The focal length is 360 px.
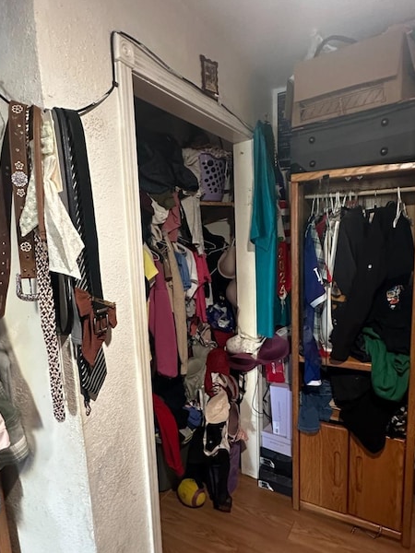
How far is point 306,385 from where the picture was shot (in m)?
1.85

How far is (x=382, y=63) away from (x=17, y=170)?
4.45ft

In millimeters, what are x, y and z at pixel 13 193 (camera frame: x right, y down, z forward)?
(-444, -191, 868)

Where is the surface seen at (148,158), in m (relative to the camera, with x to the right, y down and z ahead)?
(-0.27, -0.55, 1.73)

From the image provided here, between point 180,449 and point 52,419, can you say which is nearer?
point 52,419

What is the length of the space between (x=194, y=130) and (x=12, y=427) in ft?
5.59

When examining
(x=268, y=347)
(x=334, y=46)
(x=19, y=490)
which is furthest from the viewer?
(x=268, y=347)

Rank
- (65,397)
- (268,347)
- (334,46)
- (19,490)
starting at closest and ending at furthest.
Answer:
1. (65,397)
2. (19,490)
3. (334,46)
4. (268,347)

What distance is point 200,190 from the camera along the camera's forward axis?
1.99 metres

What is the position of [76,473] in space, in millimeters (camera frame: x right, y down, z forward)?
(-371, 561, 1048)

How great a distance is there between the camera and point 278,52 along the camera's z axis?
1758mm

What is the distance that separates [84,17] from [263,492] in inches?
90.9

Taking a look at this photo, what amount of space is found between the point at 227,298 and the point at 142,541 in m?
1.28

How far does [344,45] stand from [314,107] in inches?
11.2

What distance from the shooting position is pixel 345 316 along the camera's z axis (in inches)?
64.7

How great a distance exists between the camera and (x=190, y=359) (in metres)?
2.04

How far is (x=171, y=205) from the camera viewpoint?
1786 mm

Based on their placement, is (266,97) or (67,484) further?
(266,97)

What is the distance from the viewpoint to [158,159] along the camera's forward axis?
1.74m

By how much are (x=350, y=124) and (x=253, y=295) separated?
971 millimetres

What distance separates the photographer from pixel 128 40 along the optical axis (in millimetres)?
1108

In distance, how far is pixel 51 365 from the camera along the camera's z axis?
0.93 meters

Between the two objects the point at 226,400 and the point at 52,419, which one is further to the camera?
the point at 226,400
